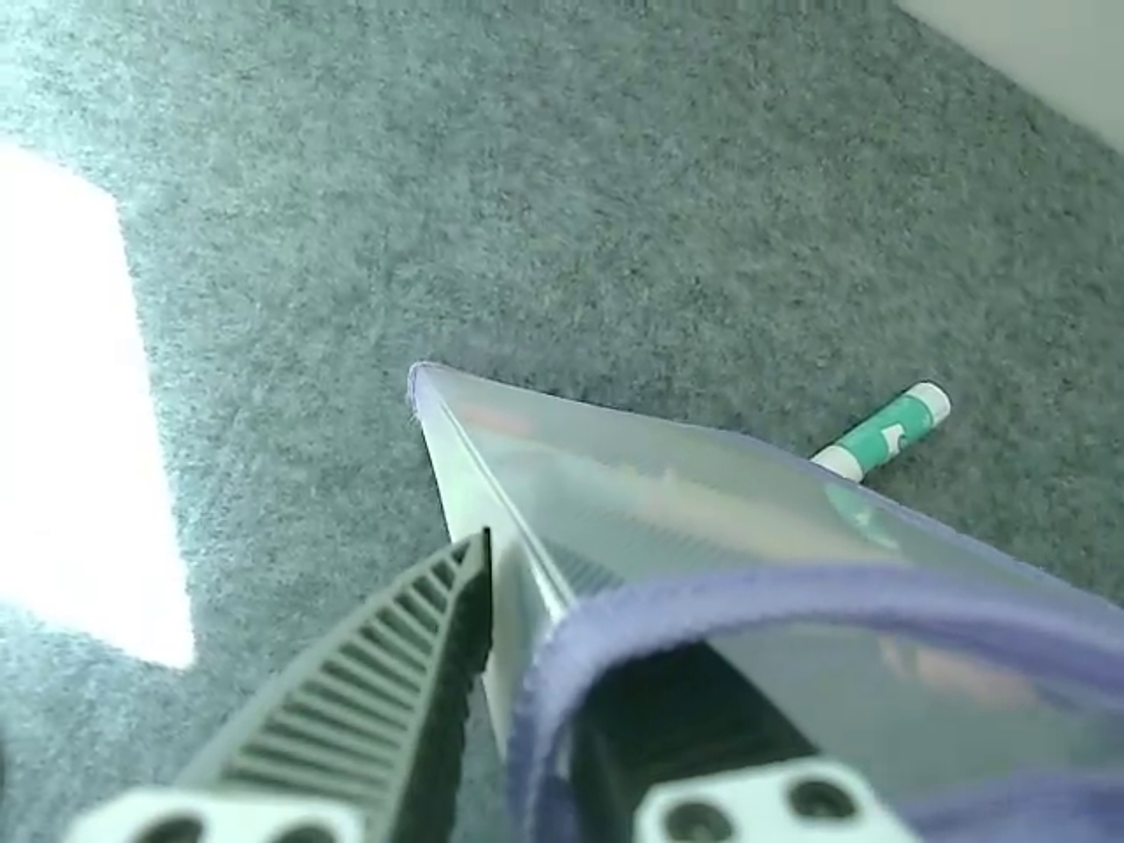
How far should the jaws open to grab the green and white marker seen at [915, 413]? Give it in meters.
0.019 m
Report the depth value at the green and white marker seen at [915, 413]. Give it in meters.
0.348 m
